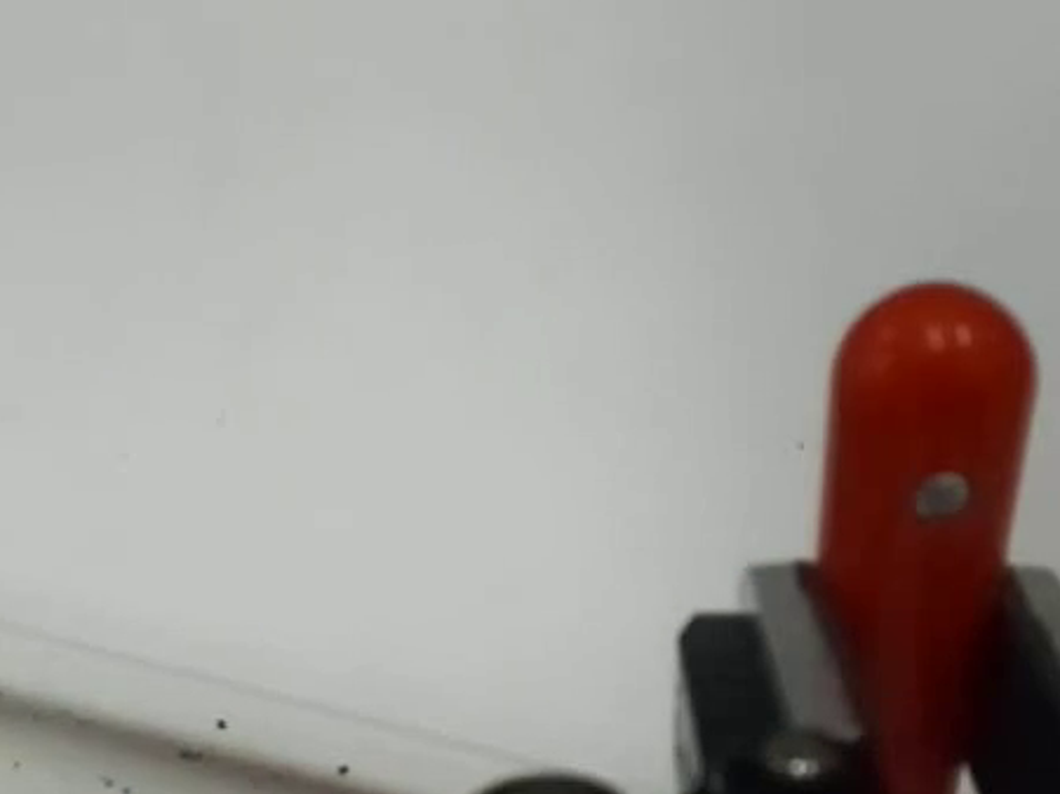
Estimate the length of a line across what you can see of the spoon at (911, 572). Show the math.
Real span ≈ 1.7 cm
Edge pixels: (816, 558), (999, 586)
Span in the image = √((999 - 816)² + (586 - 558)²) = 185 px
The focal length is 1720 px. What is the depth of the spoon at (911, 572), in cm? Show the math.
Distance from the camera = focal length · real span / span in the image = 1720 · 1.7 / 185 = 15.8 cm
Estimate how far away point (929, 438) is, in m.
0.15
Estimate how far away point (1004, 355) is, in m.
0.15
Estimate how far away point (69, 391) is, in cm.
37.4
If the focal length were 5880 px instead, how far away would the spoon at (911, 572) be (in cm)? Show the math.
Distance from the camera = focal length · real span / span in the image = 5880 · 1.7 / 185 = 54.0 cm
